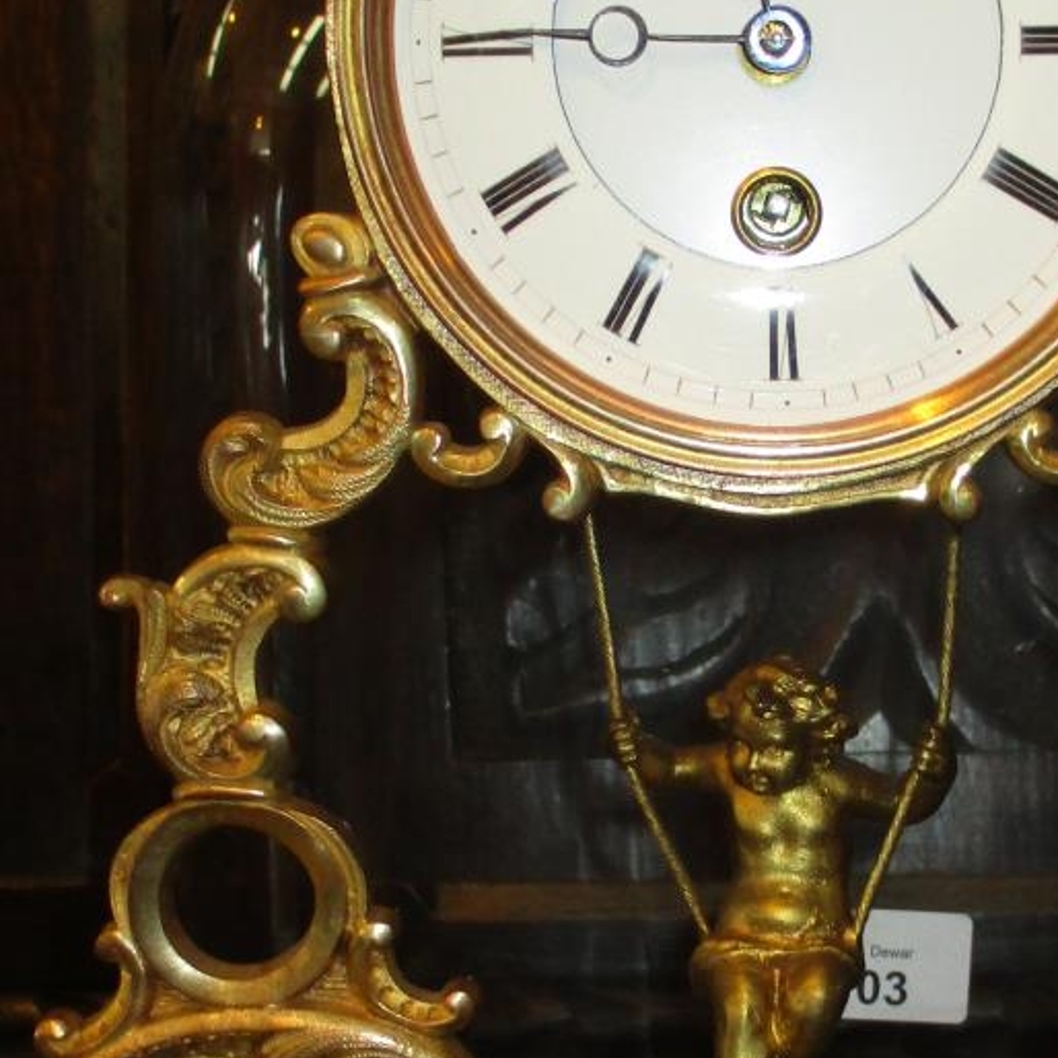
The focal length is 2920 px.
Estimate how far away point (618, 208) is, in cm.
38.4
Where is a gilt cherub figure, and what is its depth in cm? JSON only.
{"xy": [779, 873], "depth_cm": 40.5}
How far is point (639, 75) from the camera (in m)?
0.38
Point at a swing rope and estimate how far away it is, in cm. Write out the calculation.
Location: (618, 717)
Endpoints: (581, 519), (702, 935)
Span in the image = √((702 − 581)² + (935 − 519)²) = 433 px
Actual span ≈ 6.3 cm
Distance = focal length × actual span ÷ span in the image = 2920 × 6.3 ÷ 433 = 42.5 cm
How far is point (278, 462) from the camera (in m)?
0.38
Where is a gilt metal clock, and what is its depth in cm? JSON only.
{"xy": [779, 280], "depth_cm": 38.4}
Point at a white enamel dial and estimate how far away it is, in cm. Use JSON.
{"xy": [766, 56], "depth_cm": 38.4}
